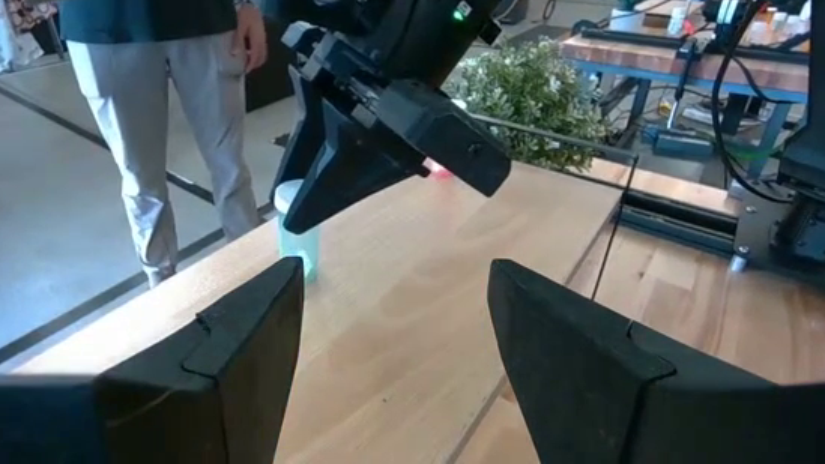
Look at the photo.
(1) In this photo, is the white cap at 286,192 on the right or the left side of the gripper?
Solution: Left
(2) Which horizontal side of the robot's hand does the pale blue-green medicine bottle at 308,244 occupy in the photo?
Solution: Left
